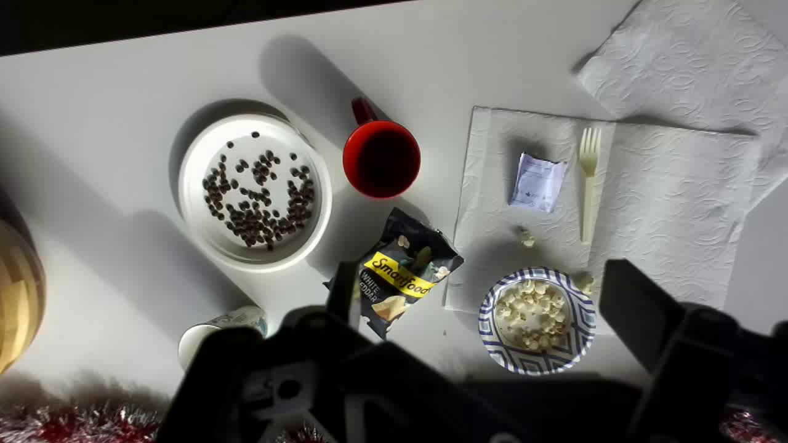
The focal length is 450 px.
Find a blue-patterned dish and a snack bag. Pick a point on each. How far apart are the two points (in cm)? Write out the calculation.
Blue-patterned dish: pixel (554, 360), depth ≈ 59.9 cm
Snack bag: pixel (411, 259), depth ≈ 58.1 cm
Gap across the image ≈ 23.3 cm
Depth gap = 59.9 - 58.1 = 1.8 cm
Straight-line distance = √(gap across the image² + depth gap²) = √(23.3² + 1.8²) = 23.4 cm
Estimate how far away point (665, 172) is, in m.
0.569
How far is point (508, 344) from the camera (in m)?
0.620
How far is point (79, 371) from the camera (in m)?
0.727
